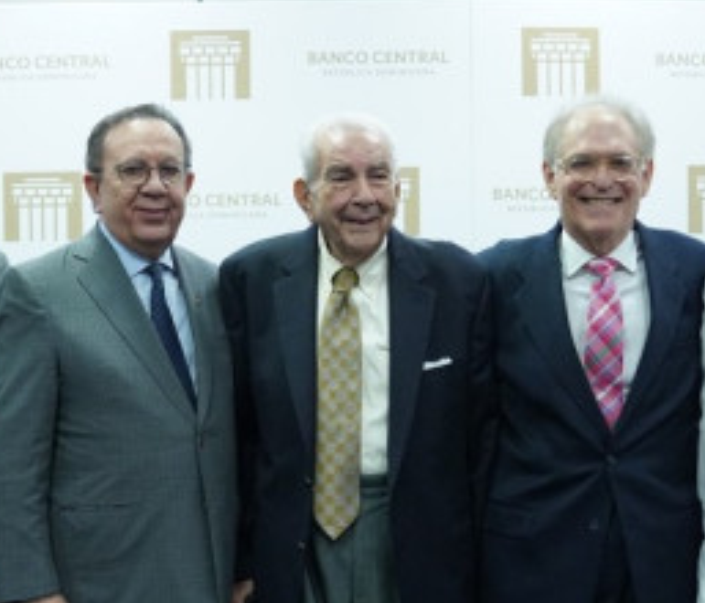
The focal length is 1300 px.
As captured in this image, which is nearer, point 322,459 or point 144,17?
point 322,459

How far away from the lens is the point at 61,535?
2049 millimetres

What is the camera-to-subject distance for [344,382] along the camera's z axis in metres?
2.10

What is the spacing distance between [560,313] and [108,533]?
0.81m

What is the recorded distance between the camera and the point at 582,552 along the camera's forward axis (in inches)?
80.4

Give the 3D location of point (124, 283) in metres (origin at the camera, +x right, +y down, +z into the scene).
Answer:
(-0.37, -0.03, 2.10)

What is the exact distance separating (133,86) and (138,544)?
3.12m

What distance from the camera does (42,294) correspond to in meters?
2.07

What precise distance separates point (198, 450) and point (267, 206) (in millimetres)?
2873

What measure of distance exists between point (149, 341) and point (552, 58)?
3.16m

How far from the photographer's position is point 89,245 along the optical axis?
213 centimetres

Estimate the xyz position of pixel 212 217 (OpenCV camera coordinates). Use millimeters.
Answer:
(-517, -302, 4858)

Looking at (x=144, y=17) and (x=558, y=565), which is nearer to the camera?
(x=558, y=565)

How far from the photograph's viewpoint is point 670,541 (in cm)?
205

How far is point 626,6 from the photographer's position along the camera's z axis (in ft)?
16.2

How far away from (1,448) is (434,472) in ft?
2.24

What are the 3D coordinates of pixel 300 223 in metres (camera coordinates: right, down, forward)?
(-0.20, -0.29, 5.01)

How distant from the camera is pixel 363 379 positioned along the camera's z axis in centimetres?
211

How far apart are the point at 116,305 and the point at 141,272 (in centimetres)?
9

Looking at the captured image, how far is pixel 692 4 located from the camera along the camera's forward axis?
4953 millimetres

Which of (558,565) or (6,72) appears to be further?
(6,72)
